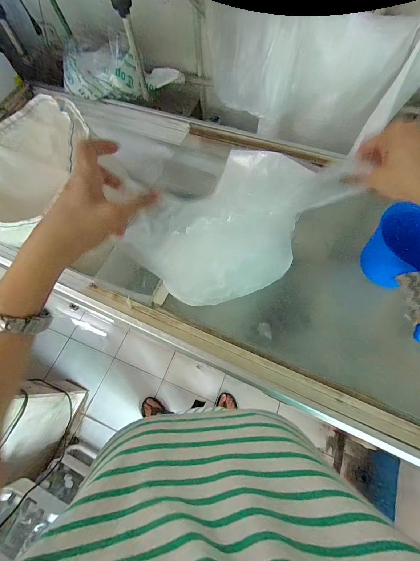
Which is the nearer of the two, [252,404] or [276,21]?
[276,21]

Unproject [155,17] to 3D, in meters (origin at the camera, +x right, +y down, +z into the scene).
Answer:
(-0.184, -0.886, 0.839)

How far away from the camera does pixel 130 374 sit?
1.51m

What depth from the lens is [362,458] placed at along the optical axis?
3.940 feet

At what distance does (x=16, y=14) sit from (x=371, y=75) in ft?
4.27

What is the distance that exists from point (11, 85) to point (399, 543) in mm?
1658

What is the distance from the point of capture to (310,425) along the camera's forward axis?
1356 mm

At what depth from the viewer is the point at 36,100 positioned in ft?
2.47

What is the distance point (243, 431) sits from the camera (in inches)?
9.59

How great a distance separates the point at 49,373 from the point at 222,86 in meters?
1.67

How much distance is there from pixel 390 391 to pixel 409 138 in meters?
0.73

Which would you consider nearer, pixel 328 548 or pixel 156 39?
pixel 328 548

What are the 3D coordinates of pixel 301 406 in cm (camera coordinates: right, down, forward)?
(18.4, 25.4, 50.3)

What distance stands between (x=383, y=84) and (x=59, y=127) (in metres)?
0.96

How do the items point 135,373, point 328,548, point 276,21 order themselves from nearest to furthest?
point 328,548 < point 276,21 < point 135,373

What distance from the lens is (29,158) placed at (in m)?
0.77

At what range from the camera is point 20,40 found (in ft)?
3.33

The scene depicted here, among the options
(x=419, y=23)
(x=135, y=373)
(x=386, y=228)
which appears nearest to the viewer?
(x=386, y=228)

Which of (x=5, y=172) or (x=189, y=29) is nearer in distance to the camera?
(x=5, y=172)

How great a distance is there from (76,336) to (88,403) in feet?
1.34

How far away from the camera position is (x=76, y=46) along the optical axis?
0.83 m

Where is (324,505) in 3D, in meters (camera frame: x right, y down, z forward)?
(0.079, 0.155, 0.171)

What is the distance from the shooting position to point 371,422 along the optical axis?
459 mm
